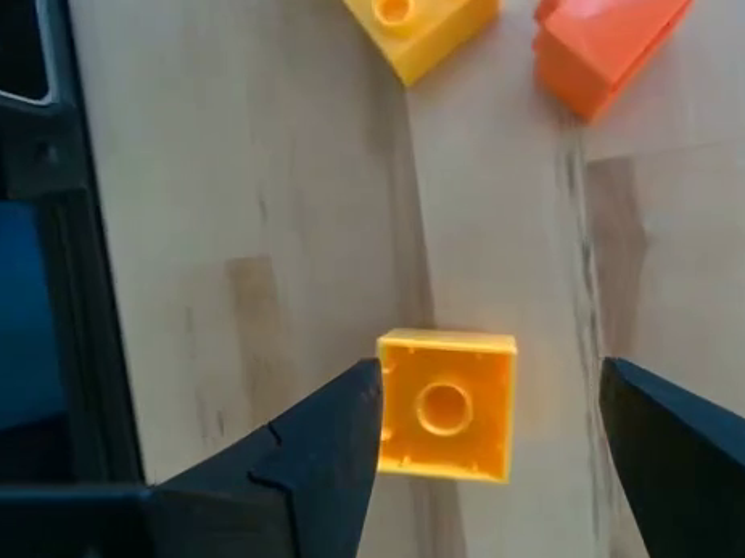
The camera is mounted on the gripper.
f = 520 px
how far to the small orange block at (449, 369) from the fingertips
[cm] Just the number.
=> 1.8
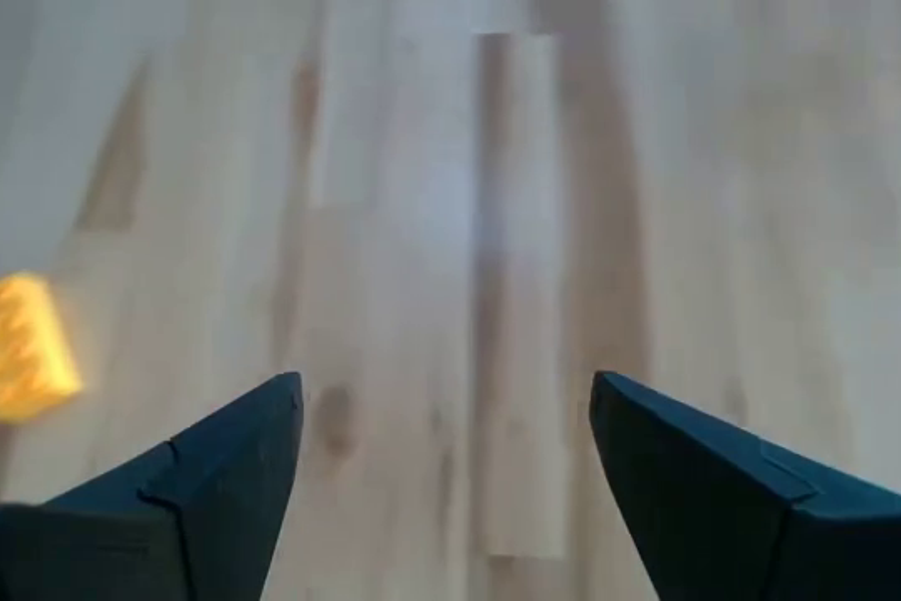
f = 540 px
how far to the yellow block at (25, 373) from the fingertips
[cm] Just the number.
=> 23.0
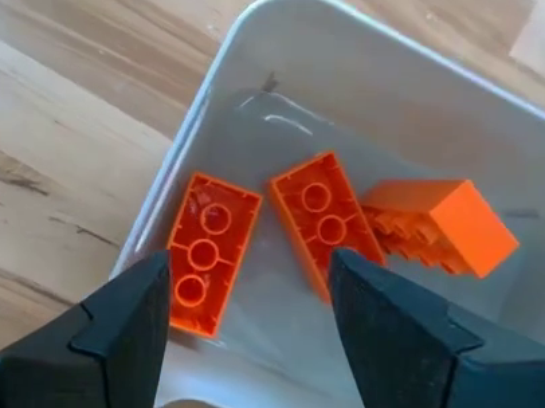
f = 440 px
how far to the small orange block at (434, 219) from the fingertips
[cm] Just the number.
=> 8.1
